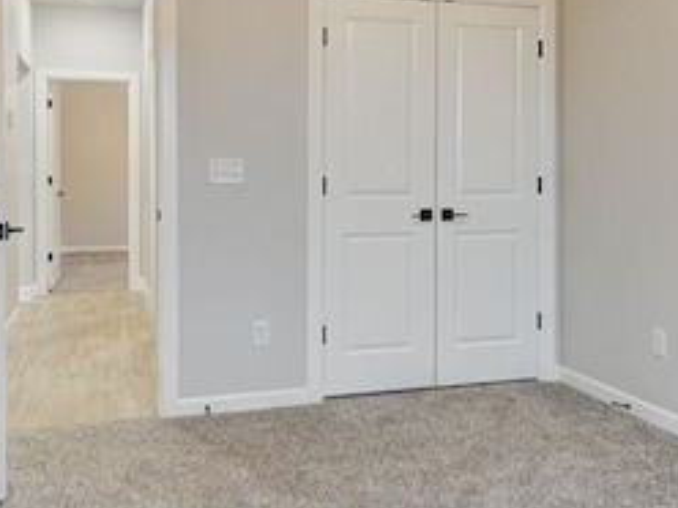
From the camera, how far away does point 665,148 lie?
124 inches

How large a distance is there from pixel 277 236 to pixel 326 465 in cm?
108

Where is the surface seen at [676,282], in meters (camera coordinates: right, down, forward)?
(1.42, 0.11, 3.15)

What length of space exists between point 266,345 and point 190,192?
800 mm

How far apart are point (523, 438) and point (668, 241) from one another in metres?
1.04

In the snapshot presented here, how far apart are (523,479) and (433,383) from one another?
3.51 ft

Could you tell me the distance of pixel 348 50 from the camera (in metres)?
3.43

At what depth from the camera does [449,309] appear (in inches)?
148

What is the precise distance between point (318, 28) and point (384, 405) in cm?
180

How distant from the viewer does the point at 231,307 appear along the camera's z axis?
336cm

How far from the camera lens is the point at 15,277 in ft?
17.4

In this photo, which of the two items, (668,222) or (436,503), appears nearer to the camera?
(436,503)

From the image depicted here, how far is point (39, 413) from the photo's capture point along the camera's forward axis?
133 inches

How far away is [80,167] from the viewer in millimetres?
9377

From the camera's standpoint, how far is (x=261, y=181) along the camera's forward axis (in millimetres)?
3351

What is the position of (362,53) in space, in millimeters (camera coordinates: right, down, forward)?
(107, -979, 3461)

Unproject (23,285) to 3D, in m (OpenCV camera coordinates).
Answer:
(-2.61, 0.24, 5.95)

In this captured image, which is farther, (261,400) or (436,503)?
(261,400)

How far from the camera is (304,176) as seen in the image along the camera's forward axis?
341 centimetres

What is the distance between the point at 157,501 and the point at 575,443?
1.66 meters

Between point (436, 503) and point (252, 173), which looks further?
point (252, 173)
